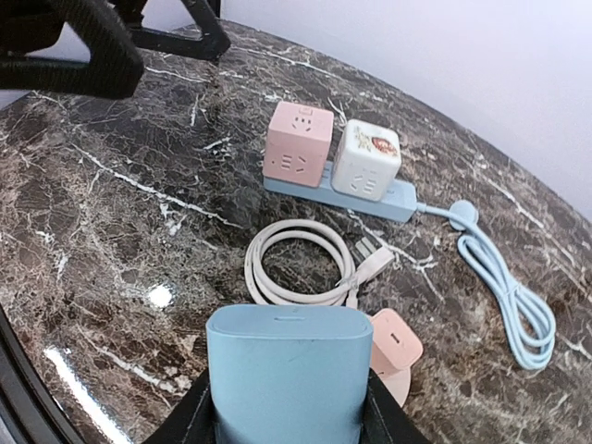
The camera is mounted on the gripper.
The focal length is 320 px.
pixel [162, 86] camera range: 46.7 cm
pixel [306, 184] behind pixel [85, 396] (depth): 12.7 cm
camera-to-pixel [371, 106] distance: 50.3 cm
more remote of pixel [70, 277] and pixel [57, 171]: Pixel [57, 171]
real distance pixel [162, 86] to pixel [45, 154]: 22.0 cm
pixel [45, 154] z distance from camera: 34.5 cm
